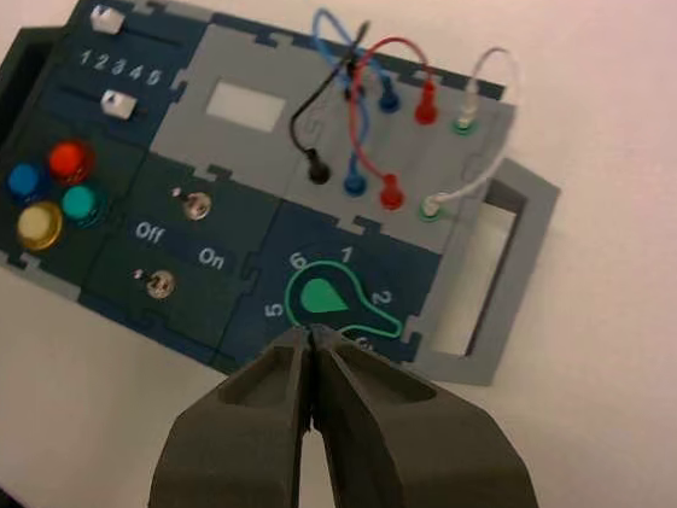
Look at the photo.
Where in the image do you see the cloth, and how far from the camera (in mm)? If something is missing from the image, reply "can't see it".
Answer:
can't see it
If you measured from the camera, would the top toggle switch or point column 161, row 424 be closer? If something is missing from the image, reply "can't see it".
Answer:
top toggle switch
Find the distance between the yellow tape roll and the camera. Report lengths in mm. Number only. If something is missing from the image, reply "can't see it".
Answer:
can't see it
